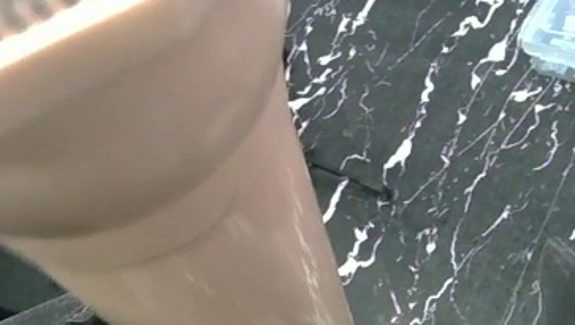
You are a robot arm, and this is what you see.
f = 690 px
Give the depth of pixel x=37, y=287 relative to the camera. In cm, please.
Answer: I'd estimate 19.7 cm.
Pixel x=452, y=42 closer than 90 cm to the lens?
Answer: Yes
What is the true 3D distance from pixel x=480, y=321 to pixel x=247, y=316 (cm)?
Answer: Around 35.7 cm, point to point.
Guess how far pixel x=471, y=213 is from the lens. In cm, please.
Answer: 46.2 cm or so.
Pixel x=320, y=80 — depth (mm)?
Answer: The depth is 605 mm.
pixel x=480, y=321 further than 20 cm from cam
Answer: Yes
